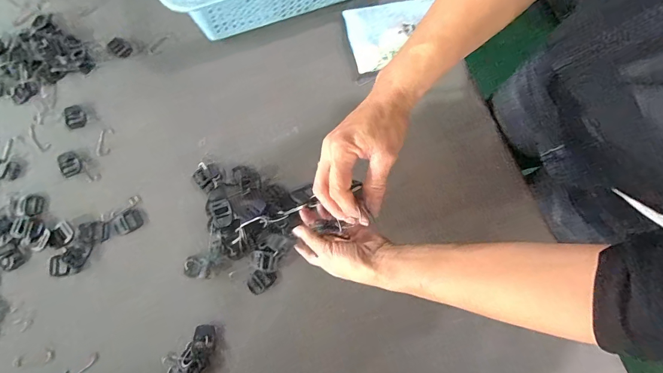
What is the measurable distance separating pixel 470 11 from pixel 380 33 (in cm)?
29.4

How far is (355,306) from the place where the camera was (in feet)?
1.589

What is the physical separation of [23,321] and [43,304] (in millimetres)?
32

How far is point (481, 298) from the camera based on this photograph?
0.313 metres

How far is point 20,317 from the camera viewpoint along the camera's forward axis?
0.474 m

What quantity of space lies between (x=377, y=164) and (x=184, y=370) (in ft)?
1.245

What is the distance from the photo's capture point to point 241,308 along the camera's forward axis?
1.601 ft

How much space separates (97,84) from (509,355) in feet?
2.310

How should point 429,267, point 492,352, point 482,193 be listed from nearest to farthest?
1. point 429,267
2. point 492,352
3. point 482,193

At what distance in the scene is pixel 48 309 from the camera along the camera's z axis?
47.5 cm

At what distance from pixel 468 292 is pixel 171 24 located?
1.915 ft

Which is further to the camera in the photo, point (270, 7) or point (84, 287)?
point (270, 7)

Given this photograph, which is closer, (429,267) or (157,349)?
(429,267)

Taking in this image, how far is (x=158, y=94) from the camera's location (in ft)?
1.799

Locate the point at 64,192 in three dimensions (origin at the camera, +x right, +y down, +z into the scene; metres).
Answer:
(-0.383, 0.008, 0.512)

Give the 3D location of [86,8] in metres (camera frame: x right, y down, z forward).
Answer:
(-0.405, -0.296, 0.592)

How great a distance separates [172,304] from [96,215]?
0.169 m

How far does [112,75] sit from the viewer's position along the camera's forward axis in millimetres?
557

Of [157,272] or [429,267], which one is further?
[157,272]

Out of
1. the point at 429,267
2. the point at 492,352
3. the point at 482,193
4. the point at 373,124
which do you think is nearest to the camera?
the point at 373,124

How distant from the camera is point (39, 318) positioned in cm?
47.3

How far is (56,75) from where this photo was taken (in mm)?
549

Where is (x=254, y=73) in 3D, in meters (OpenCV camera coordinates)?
(-0.121, -0.178, 0.565)
